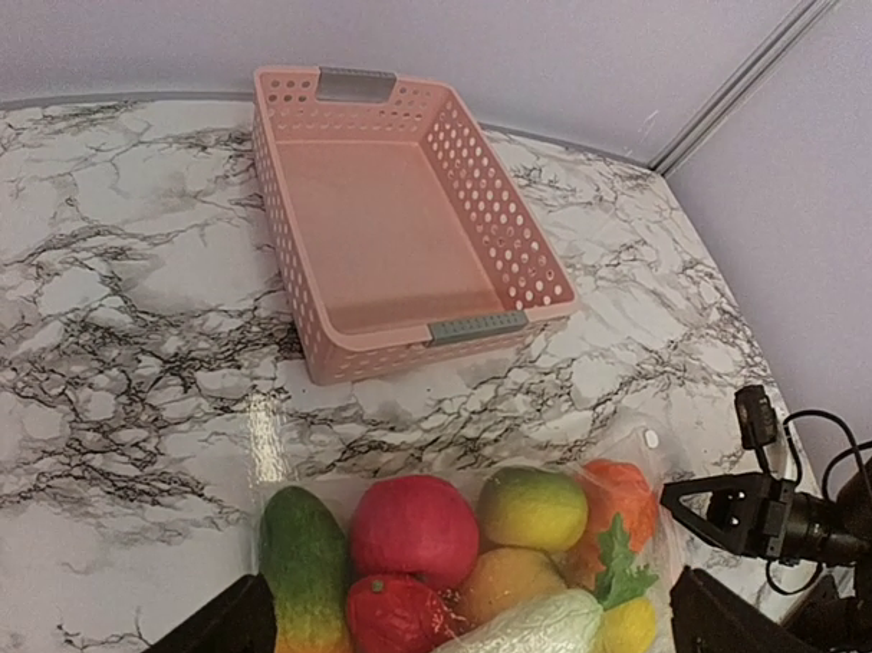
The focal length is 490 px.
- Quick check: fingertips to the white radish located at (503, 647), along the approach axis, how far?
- Around 6.4 cm
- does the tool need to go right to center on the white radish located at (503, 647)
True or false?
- True
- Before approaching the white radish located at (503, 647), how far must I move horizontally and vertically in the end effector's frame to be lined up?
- Right by 1.5 cm, down by 12.1 cm
